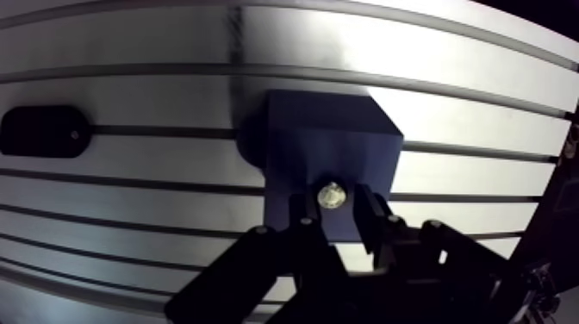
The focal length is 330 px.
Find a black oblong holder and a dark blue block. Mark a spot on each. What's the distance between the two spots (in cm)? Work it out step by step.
Black oblong holder: pixel (45, 131), depth ≈ 22.8 cm
Dark blue block: pixel (334, 137), depth ≈ 17.0 cm
Offset across the image ≈ 22.6 cm
Depth offset = 22.8 − 17.0 = 5.8 cm
Straight-line distance = √(offset across the image² + depth offset²) = √(22.6² + 5.8²) = 23.3 cm
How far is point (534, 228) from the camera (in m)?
1.598
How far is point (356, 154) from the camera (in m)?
0.174
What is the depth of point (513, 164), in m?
0.260
